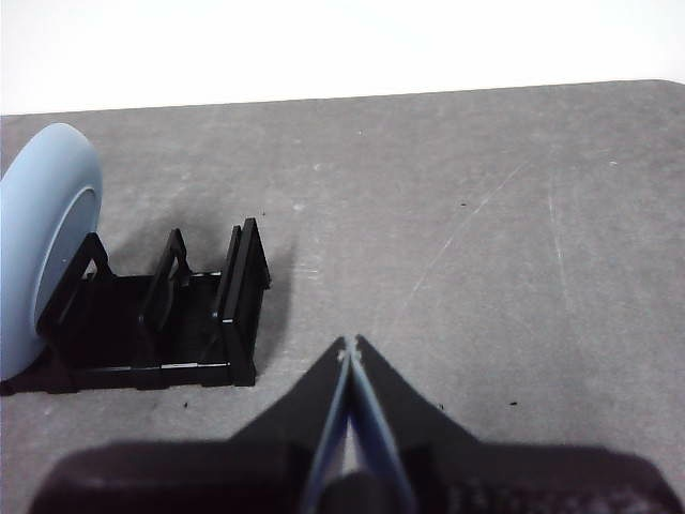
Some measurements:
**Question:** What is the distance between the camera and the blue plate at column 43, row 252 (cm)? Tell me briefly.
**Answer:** 30.4 cm, roughly.

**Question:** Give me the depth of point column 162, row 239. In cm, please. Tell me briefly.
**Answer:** Roughly 52.6 cm.

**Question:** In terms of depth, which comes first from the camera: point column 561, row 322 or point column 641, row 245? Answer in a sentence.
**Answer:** Point column 561, row 322 sits closer.

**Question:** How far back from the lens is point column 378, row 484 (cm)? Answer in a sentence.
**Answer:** I'd estimate 8.9 cm.

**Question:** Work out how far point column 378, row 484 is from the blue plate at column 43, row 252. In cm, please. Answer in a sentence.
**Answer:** That's roughly 29.5 cm.

